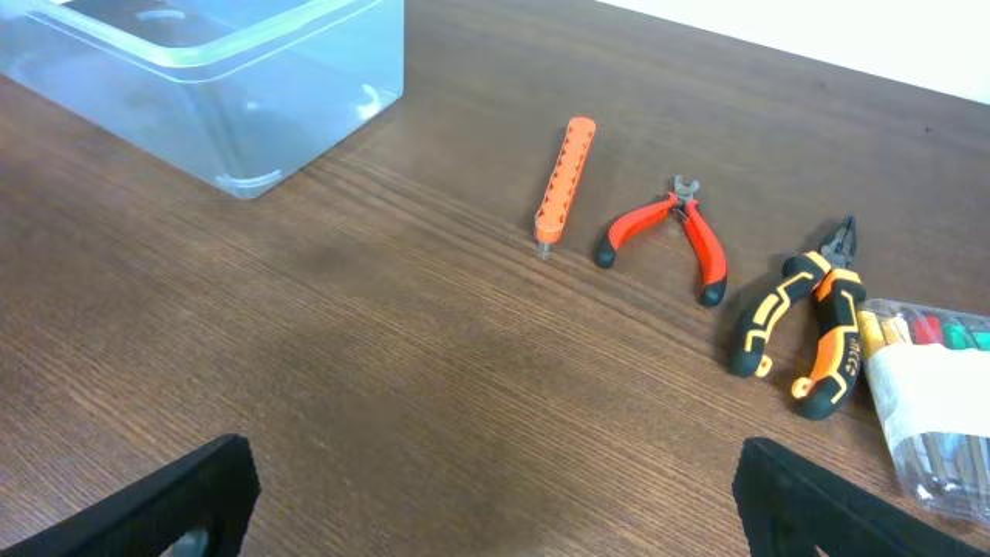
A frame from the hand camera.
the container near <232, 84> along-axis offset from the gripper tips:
8.1 inches.
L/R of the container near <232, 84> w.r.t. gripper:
Left.
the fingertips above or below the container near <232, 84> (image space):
Below.
